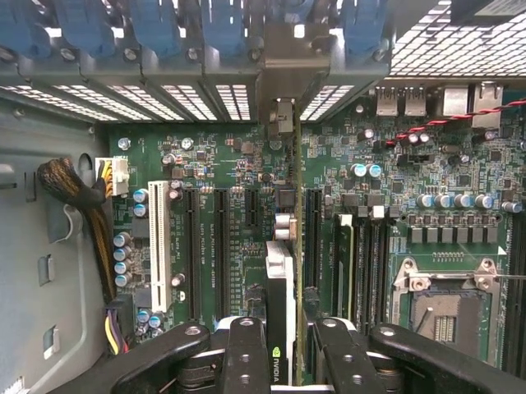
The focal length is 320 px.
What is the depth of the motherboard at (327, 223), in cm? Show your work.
Actual span ≈ 27.6 cm
Edges: (113, 208), (511, 237)
Apparent span = sqrt((511 - 113)^2 + (237 - 208)^2) = 399 px
Distance from the camera = focal length * actual span / apparent span = 320 * 27.6 / 399 = 22.1 cm
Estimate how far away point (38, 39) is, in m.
0.10
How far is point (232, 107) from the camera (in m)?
0.16
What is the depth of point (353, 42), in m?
0.10
